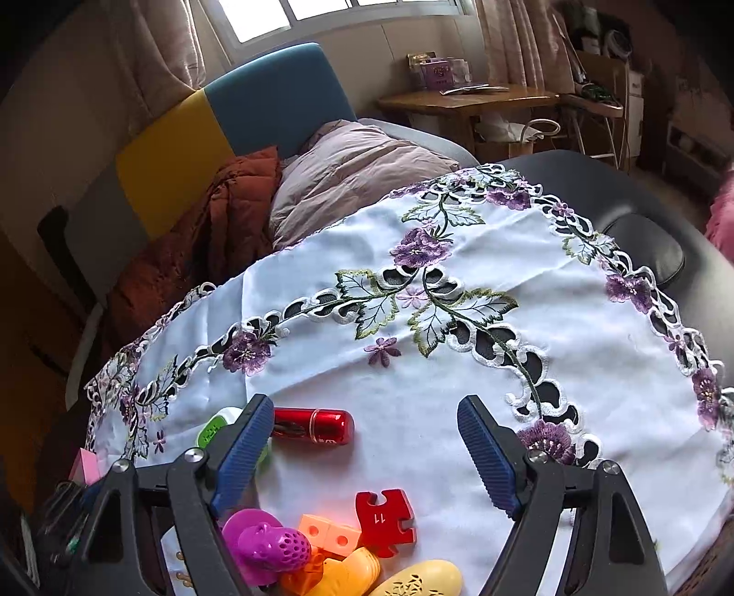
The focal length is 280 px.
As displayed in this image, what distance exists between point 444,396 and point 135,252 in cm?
99.7

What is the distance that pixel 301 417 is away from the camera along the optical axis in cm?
19.1

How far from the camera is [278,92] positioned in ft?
1.94

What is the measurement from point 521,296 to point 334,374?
17.6cm

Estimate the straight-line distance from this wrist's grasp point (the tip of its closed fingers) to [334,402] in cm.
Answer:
9.5

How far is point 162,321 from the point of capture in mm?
375

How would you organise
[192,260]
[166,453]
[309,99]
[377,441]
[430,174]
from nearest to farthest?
[377,441] → [166,453] → [430,174] → [192,260] → [309,99]

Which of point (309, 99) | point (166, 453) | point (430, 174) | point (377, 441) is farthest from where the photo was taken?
point (309, 99)

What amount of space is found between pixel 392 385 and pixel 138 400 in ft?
1.13

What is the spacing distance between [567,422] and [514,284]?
5.14 inches

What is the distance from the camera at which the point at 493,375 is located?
0.19 meters

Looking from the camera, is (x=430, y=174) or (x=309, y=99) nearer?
(x=430, y=174)

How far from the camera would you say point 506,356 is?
0.635 feet

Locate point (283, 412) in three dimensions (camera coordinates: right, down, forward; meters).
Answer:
(-0.062, 0.070, 0.200)

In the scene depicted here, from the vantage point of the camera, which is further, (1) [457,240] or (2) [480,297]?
(1) [457,240]

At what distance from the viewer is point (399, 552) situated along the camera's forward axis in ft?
0.44

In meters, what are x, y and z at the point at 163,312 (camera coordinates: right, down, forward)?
(-0.430, -0.017, 0.488)

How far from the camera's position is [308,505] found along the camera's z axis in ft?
0.55

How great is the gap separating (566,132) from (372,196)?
141.7cm

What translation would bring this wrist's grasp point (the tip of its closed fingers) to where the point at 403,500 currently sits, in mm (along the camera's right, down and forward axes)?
(22, 73, 16)

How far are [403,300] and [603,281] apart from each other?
20.4cm

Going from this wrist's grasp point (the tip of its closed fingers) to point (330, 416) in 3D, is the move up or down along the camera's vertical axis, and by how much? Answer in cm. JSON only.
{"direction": "down", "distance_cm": 3.0}

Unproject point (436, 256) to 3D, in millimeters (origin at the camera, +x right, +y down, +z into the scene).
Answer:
(72, -65, 277)

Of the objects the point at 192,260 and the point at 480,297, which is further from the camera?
the point at 192,260

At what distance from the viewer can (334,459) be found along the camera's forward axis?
18.7 centimetres

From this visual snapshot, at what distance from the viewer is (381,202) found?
364mm

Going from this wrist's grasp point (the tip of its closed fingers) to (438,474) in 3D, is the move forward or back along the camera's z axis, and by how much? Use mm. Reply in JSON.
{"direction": "forward", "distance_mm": 31}
